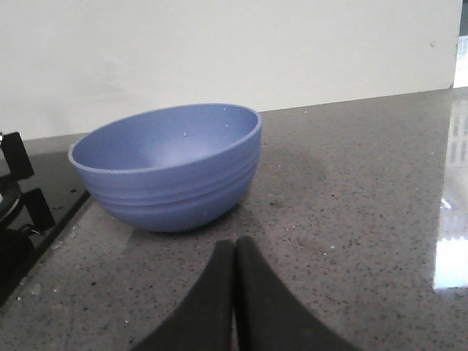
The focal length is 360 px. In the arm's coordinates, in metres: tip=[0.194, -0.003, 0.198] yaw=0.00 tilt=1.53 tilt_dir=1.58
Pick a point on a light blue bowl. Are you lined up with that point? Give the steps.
Light blue bowl: at (170, 168)
Spot straight below the gripper: below the picture
Offset right in the picture ~ -0.040 m
Offset up in the picture ~ 0.102 m
Picture right, in the arm's axes = (cos(yaw), sin(yaw)) = (cos(0.00), sin(0.00)) = (1.000, 0.000)
Picture up, in the arm's axes = (-sin(yaw), cos(yaw)) = (0.000, 1.000)
Move = offset right * picture right + offset up * picture up = -0.040 * (1.000, 0.000) + 0.102 * (0.000, 1.000) = (-0.040, 0.102) m
New position = tip + move = (0.194, -0.003) + (-0.040, 0.102) = (0.154, 0.099) m
Length of the move = sqrt((-0.040)**2 + 0.102**2) = 0.110 m
Lined up (within 0.02 m)? 0.110 >= 0.02, so no
